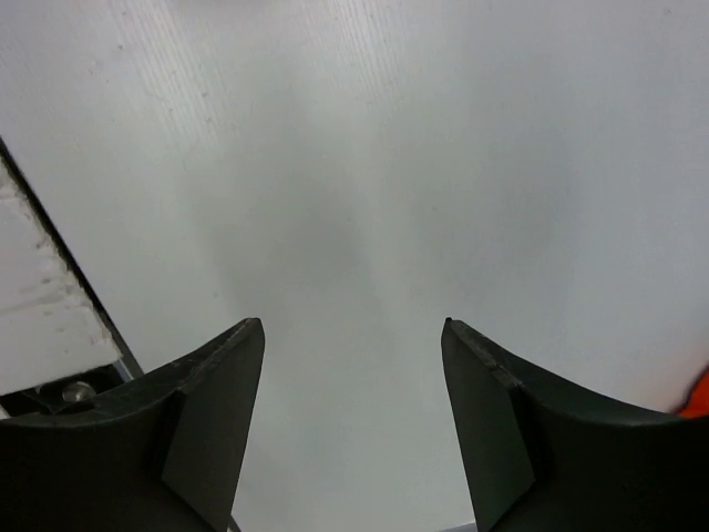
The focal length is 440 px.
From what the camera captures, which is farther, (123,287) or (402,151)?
(123,287)

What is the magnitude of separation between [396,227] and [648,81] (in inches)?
8.52

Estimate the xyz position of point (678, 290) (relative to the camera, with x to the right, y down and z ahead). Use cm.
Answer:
(30.4, 2.5, 40.0)

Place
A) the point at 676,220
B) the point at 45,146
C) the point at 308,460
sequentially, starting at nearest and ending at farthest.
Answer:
the point at 45,146 → the point at 676,220 → the point at 308,460

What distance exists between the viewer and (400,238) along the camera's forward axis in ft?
1.175

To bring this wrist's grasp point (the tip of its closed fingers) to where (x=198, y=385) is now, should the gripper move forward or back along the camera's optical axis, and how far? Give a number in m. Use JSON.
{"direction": "back", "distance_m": 0.060}

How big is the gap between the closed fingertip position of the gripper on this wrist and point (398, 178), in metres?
0.211

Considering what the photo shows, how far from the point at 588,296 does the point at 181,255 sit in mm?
358

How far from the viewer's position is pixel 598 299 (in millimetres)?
397

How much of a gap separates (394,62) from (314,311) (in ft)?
0.679

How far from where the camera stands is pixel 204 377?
0.302 feet

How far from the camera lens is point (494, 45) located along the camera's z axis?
30.3cm

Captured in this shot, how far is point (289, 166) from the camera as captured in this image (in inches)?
12.87

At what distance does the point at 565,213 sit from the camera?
360 millimetres

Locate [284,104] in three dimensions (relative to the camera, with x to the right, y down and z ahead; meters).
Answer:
(-0.047, -0.113, 0.309)

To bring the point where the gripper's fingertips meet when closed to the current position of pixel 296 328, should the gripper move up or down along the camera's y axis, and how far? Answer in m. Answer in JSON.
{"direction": "down", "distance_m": 0.036}

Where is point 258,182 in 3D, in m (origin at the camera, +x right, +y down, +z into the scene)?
(-0.069, -0.062, 0.330)

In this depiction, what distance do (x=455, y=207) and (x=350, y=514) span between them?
367 millimetres

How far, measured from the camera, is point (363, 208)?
1.132 feet

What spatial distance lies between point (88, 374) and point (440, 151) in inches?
13.99

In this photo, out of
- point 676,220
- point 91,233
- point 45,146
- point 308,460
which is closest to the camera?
point 45,146

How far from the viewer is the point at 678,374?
0.441m

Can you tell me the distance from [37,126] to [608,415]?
1.215ft

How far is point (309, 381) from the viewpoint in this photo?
0.409 meters

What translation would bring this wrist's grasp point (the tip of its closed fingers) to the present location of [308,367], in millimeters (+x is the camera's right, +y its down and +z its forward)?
(-39, 74, 254)

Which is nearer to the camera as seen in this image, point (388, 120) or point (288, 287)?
point (388, 120)

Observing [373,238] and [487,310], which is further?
[487,310]
